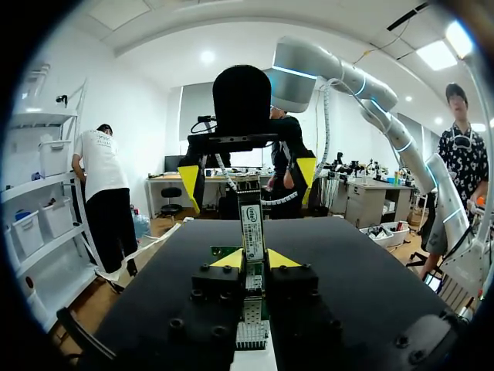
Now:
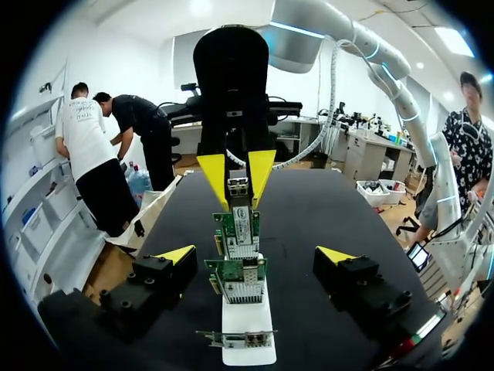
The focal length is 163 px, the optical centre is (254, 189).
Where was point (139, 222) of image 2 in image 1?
[132, 261]
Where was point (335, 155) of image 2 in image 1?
[335, 207]
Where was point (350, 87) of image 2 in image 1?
[347, 136]
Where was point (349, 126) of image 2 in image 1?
[347, 175]
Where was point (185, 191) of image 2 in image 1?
[183, 235]
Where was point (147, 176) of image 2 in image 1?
[147, 222]
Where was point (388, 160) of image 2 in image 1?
[389, 202]
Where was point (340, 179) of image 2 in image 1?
[341, 222]
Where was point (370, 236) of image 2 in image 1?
[381, 272]
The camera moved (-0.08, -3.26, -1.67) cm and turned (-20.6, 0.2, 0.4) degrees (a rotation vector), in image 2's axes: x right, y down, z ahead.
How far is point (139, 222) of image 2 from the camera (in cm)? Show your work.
Same point in image 1: (132, 261)
Lens distortion: too large to triangulate
Depth ≈ 57.7 cm
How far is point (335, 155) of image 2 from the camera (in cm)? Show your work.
Same point in image 1: (335, 207)
Lens distortion: too large to triangulate
Depth ≈ 223.2 cm
